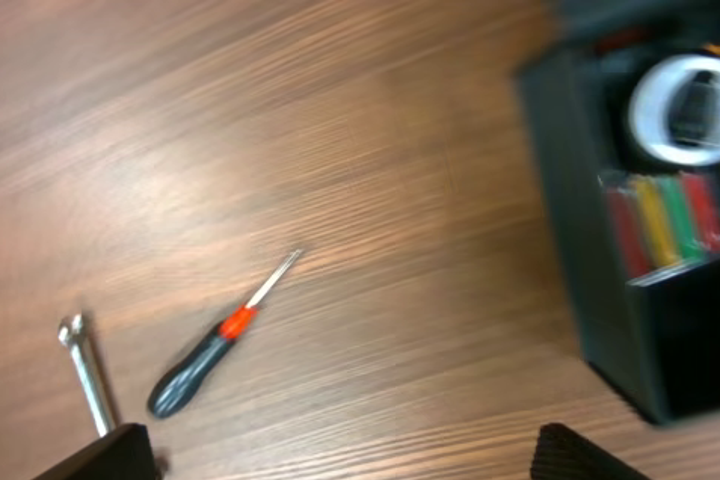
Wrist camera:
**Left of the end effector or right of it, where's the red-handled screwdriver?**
Left, as far as I can tell.

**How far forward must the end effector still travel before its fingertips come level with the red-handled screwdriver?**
I'd say 6.8 in.

